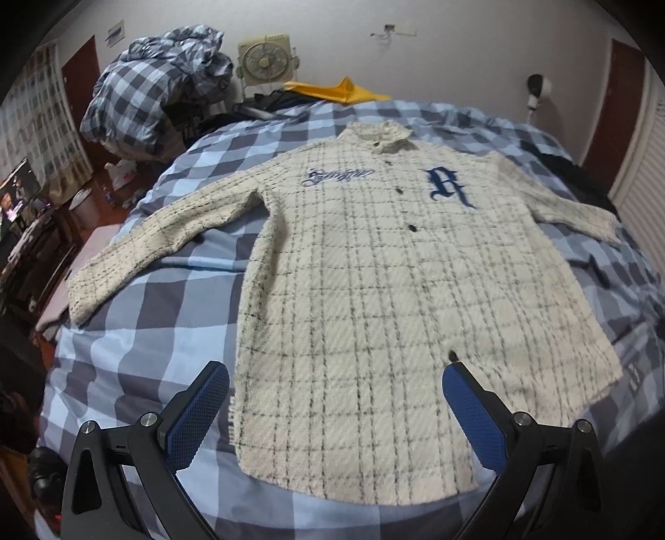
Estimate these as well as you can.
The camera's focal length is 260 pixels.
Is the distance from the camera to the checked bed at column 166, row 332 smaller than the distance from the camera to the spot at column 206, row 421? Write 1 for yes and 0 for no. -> 0
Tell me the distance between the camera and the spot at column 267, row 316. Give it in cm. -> About 29.2 cm
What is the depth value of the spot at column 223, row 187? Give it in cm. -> About 47.8 cm
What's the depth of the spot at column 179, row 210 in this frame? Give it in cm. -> About 43.1 cm
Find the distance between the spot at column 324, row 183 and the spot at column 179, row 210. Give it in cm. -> About 30.1 cm
